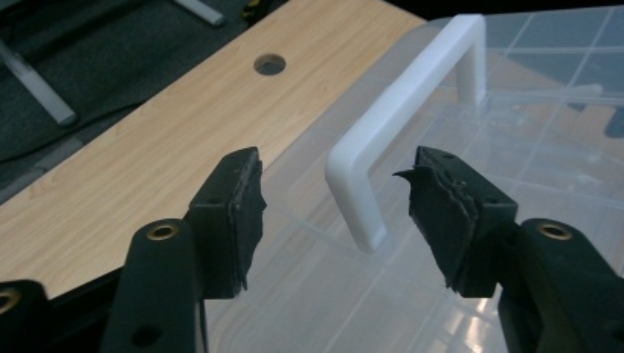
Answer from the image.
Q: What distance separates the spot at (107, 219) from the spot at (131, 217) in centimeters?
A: 2.8 cm
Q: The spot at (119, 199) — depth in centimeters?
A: 39.3 cm
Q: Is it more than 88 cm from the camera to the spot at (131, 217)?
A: No
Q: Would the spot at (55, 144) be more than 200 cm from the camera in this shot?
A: No
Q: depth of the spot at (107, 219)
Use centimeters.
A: 38.0 cm
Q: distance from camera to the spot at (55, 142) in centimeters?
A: 120.0 cm
